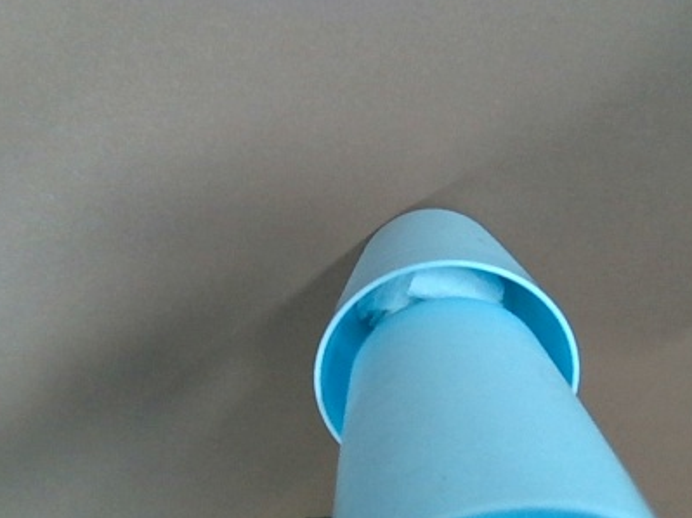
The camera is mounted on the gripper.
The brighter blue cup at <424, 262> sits 18 cm from the camera.
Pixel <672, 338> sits 26 cm from the camera.
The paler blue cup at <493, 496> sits 11 cm from the camera.
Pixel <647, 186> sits 24 cm from the camera.
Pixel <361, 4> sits 22 cm from the camera.
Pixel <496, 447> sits 12 cm from the camera.
